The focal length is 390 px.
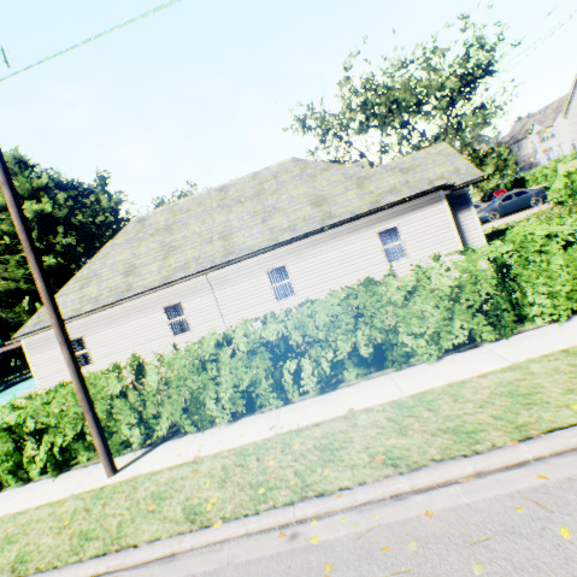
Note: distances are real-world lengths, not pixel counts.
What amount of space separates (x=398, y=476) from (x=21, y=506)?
23.5ft

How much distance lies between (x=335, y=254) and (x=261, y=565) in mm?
13428

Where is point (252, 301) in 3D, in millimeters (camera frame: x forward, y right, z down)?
(17097, -1650, 522)

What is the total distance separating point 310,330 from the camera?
302 inches

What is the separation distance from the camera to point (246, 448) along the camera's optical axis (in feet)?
21.6

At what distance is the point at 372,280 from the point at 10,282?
46051mm

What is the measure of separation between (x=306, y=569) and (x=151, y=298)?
1502cm

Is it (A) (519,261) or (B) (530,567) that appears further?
(A) (519,261)

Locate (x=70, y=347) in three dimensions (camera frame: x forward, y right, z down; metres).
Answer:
(7.07, -4.09, 1.08)

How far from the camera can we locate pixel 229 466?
6.17 metres

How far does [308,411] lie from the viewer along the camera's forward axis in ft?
23.7

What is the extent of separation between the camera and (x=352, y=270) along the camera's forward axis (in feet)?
54.8

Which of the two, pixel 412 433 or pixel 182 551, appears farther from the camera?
pixel 412 433

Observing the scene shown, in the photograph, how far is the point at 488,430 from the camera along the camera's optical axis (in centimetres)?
494

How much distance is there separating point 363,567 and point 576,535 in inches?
70.3

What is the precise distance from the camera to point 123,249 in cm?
1998

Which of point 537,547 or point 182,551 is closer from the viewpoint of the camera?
point 537,547

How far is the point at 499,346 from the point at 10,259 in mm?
48173

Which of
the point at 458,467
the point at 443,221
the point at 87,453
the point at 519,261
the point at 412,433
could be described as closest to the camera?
the point at 458,467

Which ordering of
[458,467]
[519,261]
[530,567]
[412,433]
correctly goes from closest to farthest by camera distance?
[530,567]
[458,467]
[412,433]
[519,261]

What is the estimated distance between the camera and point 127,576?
468 cm

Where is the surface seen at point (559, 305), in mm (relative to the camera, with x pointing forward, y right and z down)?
(7759, 5182, 285)

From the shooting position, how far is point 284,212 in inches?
702
